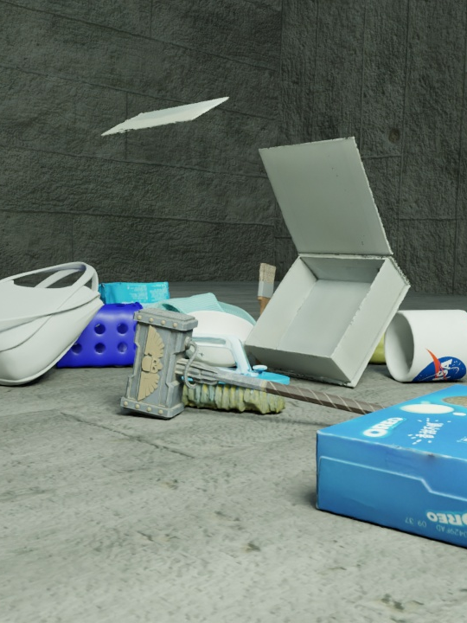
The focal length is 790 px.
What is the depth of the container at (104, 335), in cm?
106.9
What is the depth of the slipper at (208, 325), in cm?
122.5
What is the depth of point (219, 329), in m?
1.062
